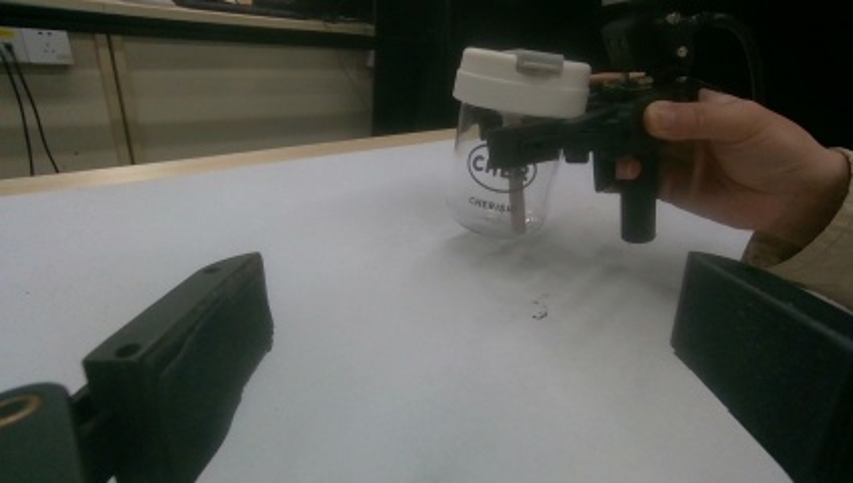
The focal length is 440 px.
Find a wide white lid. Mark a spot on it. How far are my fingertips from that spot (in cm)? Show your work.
Where the fingertips would meet: at (463, 270), depth: about 11.4 cm
Wide white lid: at (526, 83), depth: about 24.2 cm
Ahead = object depth - fingertip depth = 24.2 - 11.4 = 12.8 cm
Right of the fingertips: about 4.5 cm
Down from the fingertips: about -9.5 cm
Distance = sqrt(ahead^2 + right^2 + down^2) = sqrt(12.8^2 + 4.5^2 + (-9.5)^2) = 16.6 cm
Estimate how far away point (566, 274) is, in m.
0.31
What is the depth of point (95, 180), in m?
0.40
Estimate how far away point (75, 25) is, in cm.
108.5
